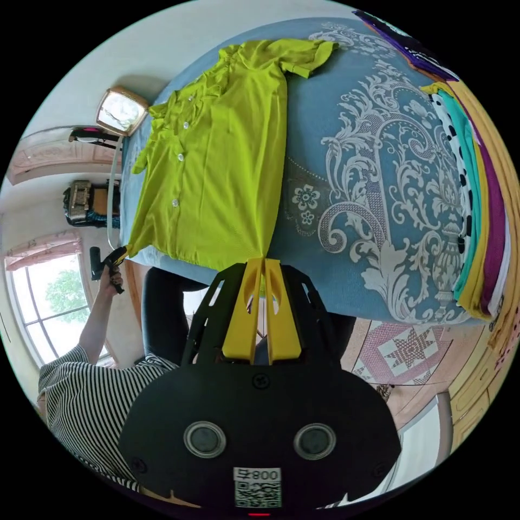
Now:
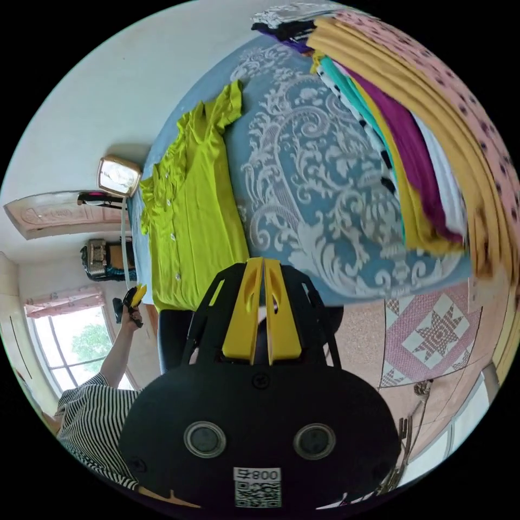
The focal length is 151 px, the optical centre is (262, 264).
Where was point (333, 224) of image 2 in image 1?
[414, 256]
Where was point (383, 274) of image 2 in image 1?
[429, 311]
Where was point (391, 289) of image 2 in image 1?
[426, 322]
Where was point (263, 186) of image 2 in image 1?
[352, 177]
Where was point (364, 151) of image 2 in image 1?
[454, 202]
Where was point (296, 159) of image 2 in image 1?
[398, 170]
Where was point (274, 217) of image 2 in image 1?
[359, 221]
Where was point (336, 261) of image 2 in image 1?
[405, 291]
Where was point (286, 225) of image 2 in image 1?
[370, 236]
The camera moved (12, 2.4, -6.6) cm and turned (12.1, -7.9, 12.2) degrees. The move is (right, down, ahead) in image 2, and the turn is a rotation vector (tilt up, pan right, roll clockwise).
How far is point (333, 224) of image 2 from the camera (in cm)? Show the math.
In image 1: (414, 256)
Lens distortion: too large to triangulate
Depth ~ 17.8 cm
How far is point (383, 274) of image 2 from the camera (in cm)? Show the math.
In image 1: (429, 311)
Lens distortion: too large to triangulate
Depth ~ 14.7 cm
